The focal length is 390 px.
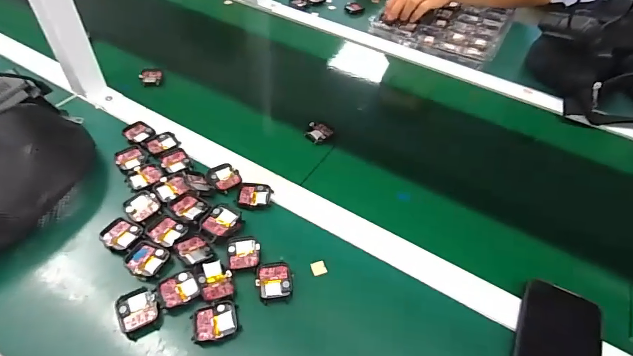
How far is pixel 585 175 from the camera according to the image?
0.99m

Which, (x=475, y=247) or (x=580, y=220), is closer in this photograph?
(x=475, y=247)

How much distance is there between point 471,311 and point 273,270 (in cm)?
22.0

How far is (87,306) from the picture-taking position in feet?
1.39

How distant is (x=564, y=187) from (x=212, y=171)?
96.4 centimetres

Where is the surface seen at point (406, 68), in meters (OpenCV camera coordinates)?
(0.305, -0.369, 1.327)

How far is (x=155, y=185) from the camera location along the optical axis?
51.2 cm

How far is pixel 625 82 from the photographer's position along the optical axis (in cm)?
72.8

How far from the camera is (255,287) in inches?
16.77

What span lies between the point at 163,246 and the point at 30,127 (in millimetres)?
226

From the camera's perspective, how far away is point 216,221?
0.47 m

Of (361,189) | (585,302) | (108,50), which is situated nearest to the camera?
(585,302)

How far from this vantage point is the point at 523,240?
51.0 centimetres

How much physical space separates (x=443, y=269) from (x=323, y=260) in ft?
0.47

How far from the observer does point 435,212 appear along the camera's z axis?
0.60m

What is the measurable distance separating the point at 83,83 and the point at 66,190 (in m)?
0.22

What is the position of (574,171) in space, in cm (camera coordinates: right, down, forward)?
(66.8, -1.6, 101.5)

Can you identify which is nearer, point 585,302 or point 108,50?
point 585,302

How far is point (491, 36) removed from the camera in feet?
2.70

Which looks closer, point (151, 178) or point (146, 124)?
point (151, 178)

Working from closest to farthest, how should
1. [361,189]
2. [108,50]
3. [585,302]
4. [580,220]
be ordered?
[585,302]
[361,189]
[108,50]
[580,220]

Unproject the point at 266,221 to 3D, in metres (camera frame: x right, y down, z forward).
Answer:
(-0.062, 0.054, 0.489)

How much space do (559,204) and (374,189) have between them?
28.26 inches
